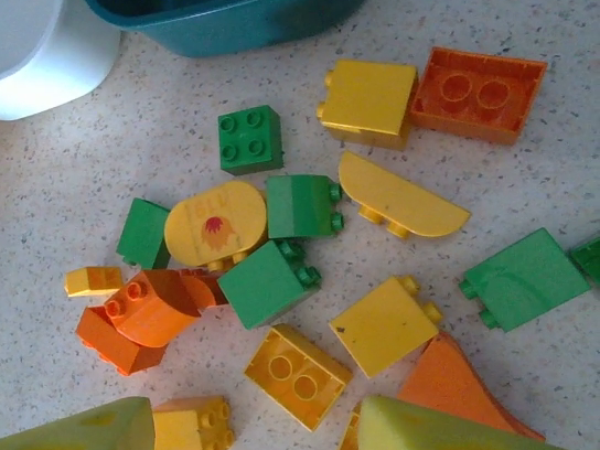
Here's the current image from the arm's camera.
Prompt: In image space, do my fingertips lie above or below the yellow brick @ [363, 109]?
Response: below

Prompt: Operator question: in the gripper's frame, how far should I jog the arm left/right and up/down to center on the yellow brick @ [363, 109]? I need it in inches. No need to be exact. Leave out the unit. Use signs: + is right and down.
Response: (2, -2)

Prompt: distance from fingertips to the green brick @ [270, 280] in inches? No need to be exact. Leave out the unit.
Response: 5

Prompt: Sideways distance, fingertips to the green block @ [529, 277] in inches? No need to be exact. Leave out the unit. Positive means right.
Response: 5

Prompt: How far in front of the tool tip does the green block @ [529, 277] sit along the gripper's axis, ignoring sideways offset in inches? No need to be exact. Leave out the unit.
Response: 4

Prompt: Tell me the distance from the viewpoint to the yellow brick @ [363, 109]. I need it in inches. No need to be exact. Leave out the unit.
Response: 8

